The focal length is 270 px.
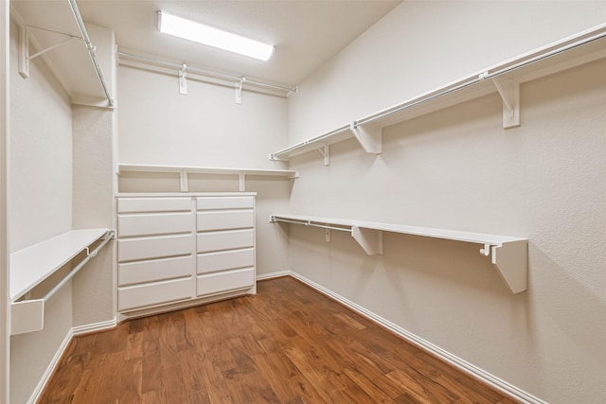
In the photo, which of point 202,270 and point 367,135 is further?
point 202,270

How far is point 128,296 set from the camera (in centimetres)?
248

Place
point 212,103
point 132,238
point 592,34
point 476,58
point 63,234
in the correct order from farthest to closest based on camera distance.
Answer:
point 212,103 > point 132,238 > point 63,234 > point 476,58 > point 592,34

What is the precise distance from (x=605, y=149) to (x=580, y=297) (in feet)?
2.20

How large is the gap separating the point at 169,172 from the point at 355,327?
2.52 meters

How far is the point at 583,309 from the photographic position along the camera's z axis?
1238 millimetres

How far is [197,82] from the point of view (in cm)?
321

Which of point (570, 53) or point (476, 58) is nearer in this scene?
point (570, 53)

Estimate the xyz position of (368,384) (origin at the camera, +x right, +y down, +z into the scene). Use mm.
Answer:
(387, 1076, 1595)

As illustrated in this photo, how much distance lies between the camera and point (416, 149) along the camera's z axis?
6.61 feet

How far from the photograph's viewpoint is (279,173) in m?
3.67

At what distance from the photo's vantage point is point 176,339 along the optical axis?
2.18m

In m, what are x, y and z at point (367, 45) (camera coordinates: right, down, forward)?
(0.59, -1.42, 2.47)

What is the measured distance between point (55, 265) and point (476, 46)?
2.44 m

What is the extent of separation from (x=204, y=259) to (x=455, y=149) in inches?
97.6

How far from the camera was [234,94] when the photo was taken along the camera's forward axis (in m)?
3.45

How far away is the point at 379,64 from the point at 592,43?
1.45 meters

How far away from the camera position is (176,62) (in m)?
3.00

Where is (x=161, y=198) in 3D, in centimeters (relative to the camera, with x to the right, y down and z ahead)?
(-138, -4, 263)

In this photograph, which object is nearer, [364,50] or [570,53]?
[570,53]

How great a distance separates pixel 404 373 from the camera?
5.54 feet

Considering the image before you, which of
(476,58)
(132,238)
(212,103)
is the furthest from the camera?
(212,103)

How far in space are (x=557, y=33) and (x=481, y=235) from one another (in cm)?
105
